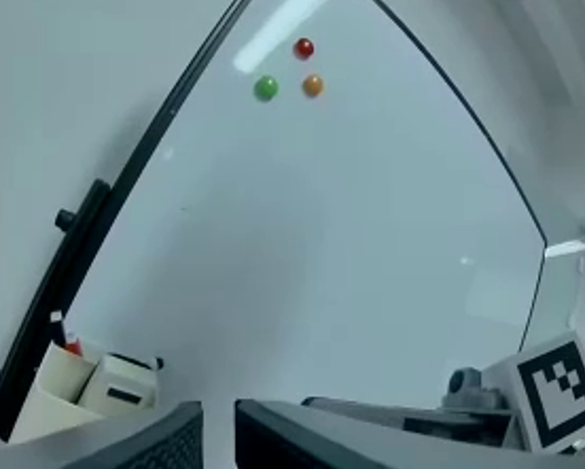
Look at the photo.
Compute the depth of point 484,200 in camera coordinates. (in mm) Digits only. 745
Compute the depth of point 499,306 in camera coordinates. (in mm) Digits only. 810
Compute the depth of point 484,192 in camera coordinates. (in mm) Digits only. 747
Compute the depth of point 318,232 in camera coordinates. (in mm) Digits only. 467
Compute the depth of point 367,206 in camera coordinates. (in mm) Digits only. 522
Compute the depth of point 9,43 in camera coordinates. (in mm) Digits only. 244
